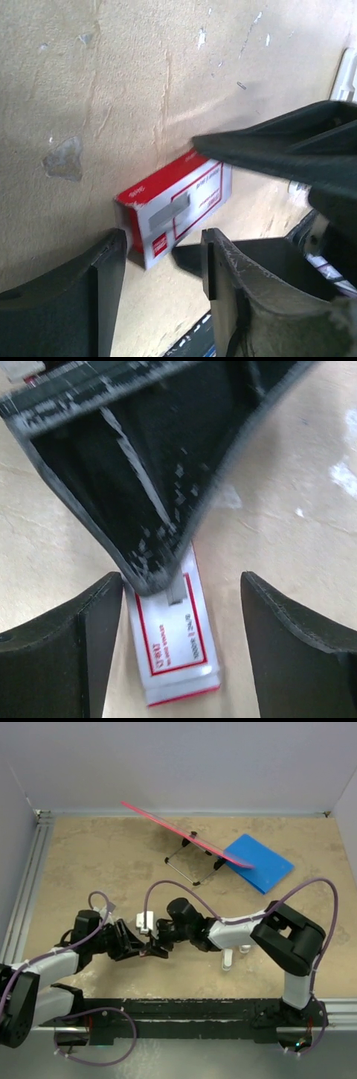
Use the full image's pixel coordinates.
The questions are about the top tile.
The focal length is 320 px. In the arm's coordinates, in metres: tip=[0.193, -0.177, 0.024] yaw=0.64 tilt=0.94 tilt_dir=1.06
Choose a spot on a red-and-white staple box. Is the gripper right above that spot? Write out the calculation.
Red-and-white staple box: pixel (176, 204)
Spot straight below the gripper: (159, 231)
Gap right in the picture ≈ 0.012 m
Gap up in the picture ≈ 0.008 m
Picture right, in the arm's axes = (cos(yaw), sin(yaw)) = (cos(0.64), sin(0.64)) = (0.802, 0.597)
Picture up, in the arm's axes = (-sin(yaw), cos(yaw)) = (-0.597, 0.802)
Move = gap right × picture right + gap up × picture up = 0.012 × (0.802, 0.597) + 0.008 × (-0.597, 0.802) = (0.005, 0.014) m
Goal = tip + move = (0.193, -0.177) + (0.005, 0.014) = (0.198, -0.163) m
Length of the move = √(0.005² + 0.014²) = 0.015 m
Lined up (within 0.02 m)? 0.015 < 0.02, so yes
